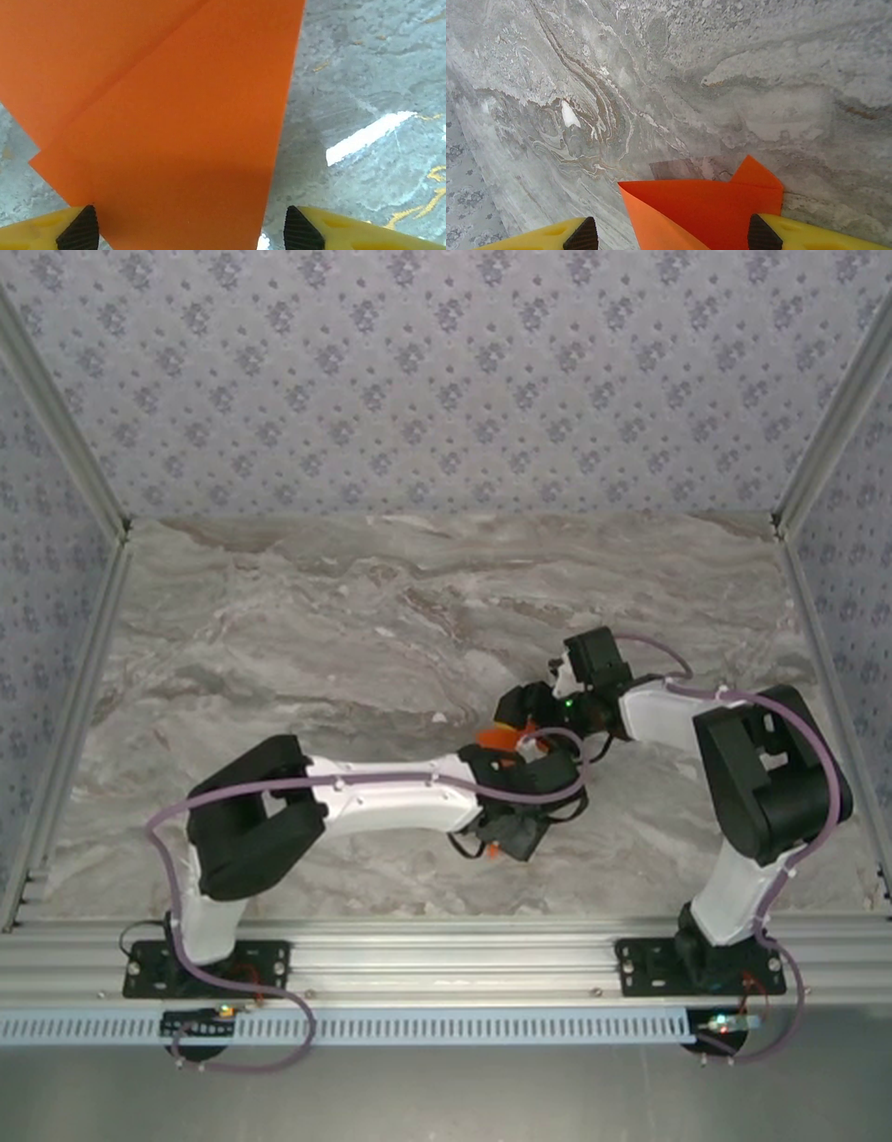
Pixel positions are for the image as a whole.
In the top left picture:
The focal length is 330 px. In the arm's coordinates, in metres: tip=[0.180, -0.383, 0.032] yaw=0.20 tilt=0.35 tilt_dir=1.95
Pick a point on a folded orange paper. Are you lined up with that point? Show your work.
Folded orange paper: pixel (165, 69)
Where the gripper would land: (194, 202)
Error right in the image ≈ -0.009 m
Error up in the image ≈ 0.044 m
Image right, in the arm's axes = (cos(yaw), sin(yaw)) = (cos(0.20), sin(0.20)) = (0.980, 0.199)
Image up, in the arm's axes = (-sin(yaw), cos(yaw)) = (-0.199, 0.980)
Move = error right × image right + error up × image up = -0.009 × (0.980, 0.199) + 0.044 × (-0.199, 0.980) = (-0.018, 0.041) m
Target = tip + move = (0.180, -0.383) + (-0.018, 0.041) = (0.162, -0.342) m
Distance to move = √((-0.018)² + 0.041²) = 0.045 m
Lined up (within 0.02 m)? 0.045 ≥ 0.02, so no
